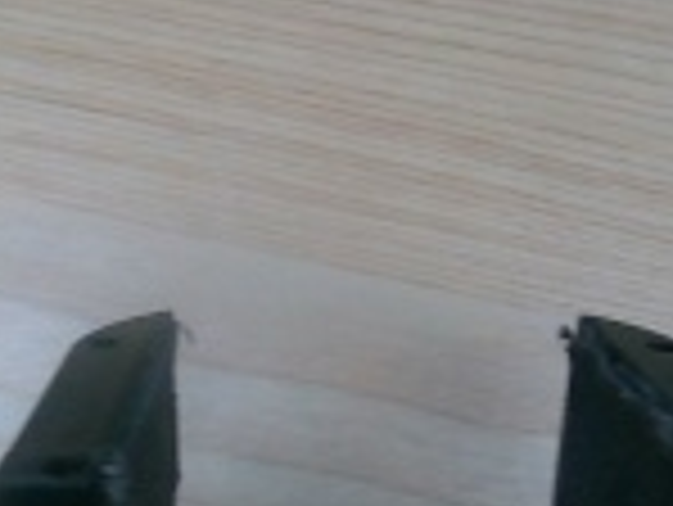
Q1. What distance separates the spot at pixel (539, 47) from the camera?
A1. About 16.7 centimeters

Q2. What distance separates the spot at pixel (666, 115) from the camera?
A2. About 16.1 centimeters

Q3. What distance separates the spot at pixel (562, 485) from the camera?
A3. About 11.7 centimeters

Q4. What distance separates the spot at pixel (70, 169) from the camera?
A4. About 14.7 centimeters

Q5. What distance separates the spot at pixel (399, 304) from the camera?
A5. About 13.8 centimeters

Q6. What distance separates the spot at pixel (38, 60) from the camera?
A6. About 15.9 centimeters

